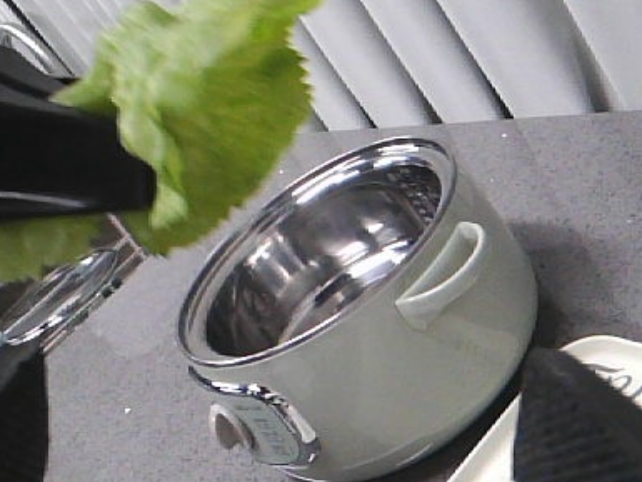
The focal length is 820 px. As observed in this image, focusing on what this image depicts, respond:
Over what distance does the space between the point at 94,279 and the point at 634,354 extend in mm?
913

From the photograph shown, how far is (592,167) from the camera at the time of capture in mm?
719

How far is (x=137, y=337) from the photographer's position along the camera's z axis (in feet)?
3.277

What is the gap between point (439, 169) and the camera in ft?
1.879

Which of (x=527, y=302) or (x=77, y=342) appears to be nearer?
(x=527, y=302)

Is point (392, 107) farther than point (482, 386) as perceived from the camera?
Yes

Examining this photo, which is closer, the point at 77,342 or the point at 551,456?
the point at 551,456

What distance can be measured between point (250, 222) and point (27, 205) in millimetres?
432

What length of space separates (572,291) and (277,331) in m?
0.228

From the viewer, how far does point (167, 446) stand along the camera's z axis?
0.762 m

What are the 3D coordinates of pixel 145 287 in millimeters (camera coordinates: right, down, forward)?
(-238, 64, 1119)

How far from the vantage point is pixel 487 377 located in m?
0.528

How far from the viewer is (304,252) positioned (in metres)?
0.678

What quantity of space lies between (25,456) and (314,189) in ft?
1.864

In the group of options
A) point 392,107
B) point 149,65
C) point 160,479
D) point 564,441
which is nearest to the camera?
point 564,441

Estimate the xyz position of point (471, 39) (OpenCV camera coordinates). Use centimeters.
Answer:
(15.1, -20.3, 82.9)

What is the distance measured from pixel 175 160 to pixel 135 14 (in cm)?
4.4

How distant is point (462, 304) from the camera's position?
512mm

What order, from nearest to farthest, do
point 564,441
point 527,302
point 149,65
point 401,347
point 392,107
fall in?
point 564,441 < point 149,65 < point 401,347 < point 527,302 < point 392,107

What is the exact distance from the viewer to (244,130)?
0.223m

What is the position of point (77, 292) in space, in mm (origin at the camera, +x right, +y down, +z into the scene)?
(-369, 79, 1245)

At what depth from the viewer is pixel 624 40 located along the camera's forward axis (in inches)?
27.72

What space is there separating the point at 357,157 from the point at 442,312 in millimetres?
195
